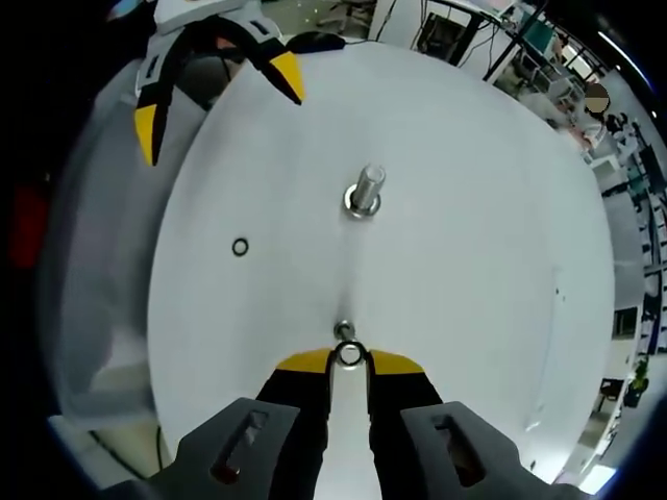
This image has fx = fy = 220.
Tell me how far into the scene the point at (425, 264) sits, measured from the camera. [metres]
0.214 meters.
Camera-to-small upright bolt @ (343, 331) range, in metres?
0.189 meters.
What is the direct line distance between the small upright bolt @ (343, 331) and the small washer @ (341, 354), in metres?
0.067 meters.
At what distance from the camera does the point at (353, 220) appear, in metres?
0.215 meters.
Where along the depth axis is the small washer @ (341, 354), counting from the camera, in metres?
0.122 meters.
